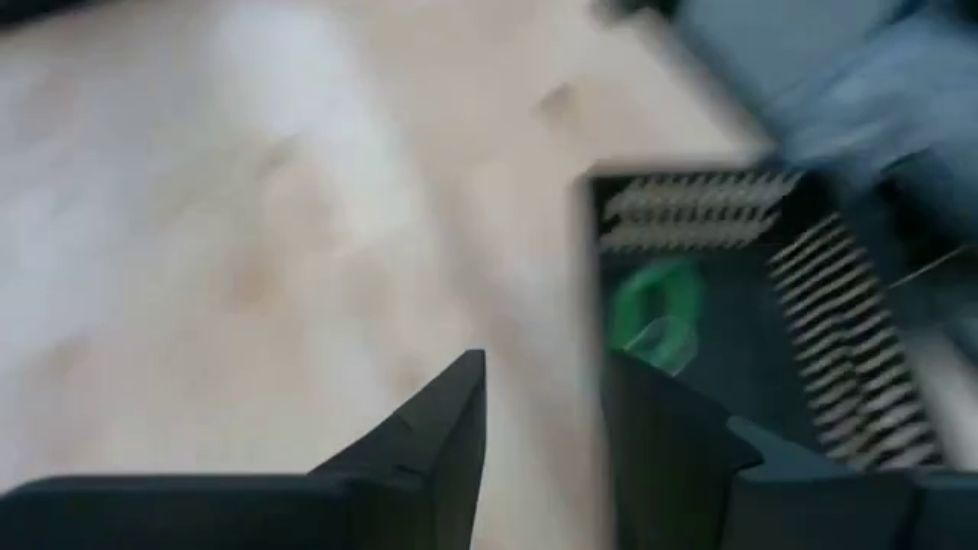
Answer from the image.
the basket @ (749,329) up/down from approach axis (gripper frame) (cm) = down by 4.3
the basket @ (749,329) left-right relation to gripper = right
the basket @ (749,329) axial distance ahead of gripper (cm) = 10.9
